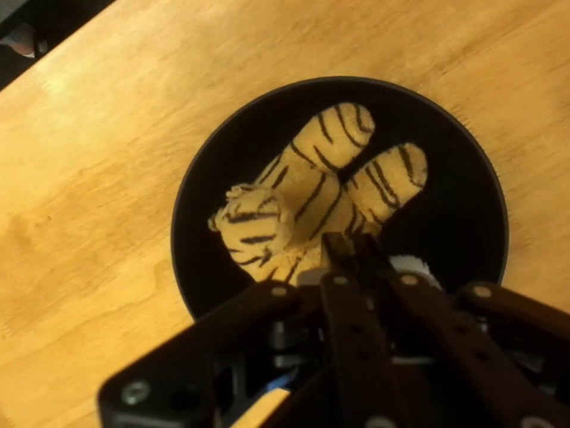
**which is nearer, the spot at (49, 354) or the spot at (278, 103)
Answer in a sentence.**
Weighing the spot at (49, 354) against the spot at (278, 103) for camera distance, the nearer is the spot at (278, 103).

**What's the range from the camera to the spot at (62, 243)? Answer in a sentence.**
The distance between the lens and the spot at (62, 243) is 309 mm.

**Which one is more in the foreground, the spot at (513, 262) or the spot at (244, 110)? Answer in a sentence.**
Between the spot at (513, 262) and the spot at (244, 110), the lens is nearest to the spot at (244, 110).

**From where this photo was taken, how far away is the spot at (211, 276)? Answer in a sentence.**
Seen from the camera, the spot at (211, 276) lies at a depth of 259 mm.

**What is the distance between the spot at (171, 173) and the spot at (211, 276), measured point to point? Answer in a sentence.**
From the spot at (171, 173) to the spot at (211, 276) it is 80 mm.

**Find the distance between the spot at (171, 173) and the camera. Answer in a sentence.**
The spot at (171, 173) appears at a camera distance of 293 mm.

